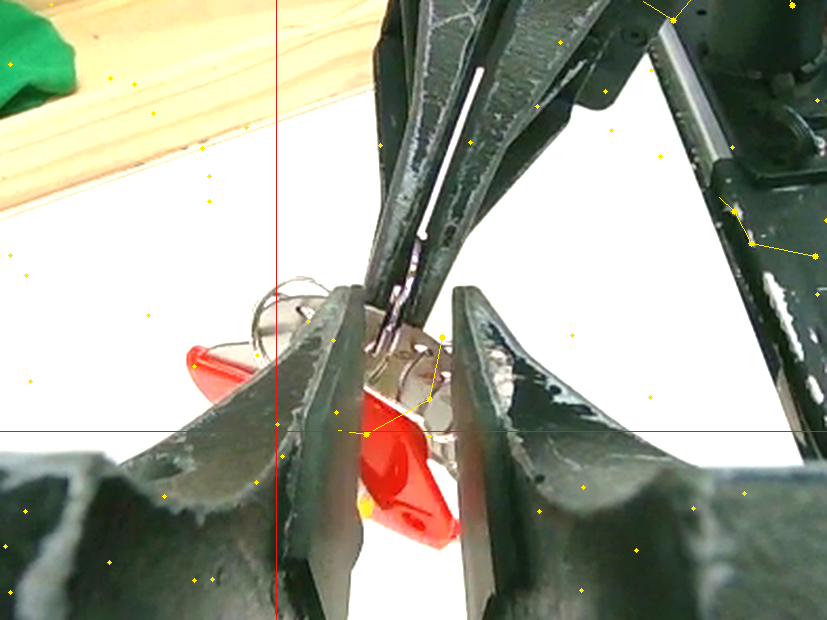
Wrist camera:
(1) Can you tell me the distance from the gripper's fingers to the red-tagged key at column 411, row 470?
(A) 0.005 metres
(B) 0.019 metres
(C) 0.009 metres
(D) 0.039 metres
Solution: D
